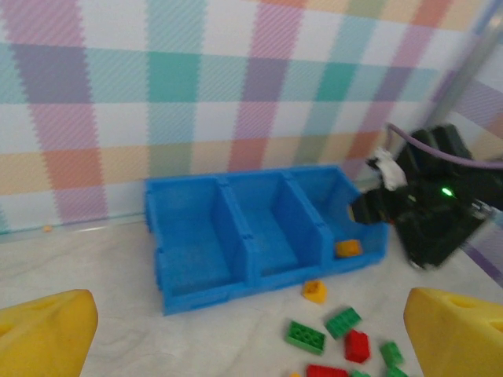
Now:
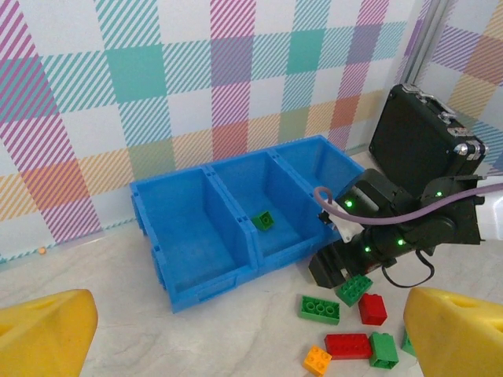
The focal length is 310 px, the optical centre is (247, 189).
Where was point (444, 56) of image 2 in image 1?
[469, 110]
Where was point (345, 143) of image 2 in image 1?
[356, 176]
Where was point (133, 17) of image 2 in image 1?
[180, 25]
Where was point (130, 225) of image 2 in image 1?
[136, 218]
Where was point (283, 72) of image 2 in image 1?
[310, 98]
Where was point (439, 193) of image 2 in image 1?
moved
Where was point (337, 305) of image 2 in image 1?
[323, 336]
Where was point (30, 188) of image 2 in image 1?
[49, 168]
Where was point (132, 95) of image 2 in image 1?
[164, 96]
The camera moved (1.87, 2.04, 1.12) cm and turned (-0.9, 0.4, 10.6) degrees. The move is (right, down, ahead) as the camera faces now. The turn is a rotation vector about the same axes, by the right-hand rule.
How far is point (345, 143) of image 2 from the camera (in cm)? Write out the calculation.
In image 1: (356, 176)
Lens distortion: small
Without the rotation = (356, 176) rotated by (0.9, -0.4, -10.6) degrees = (349, 152)
Parallax in y = 152 - 143 = 9 px, too small to triangulate
Depth by eye ≈ 92.2 cm
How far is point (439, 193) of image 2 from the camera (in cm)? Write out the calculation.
In image 1: it moved, so can't triangulate
Depth by eye ≈ 36.6 cm
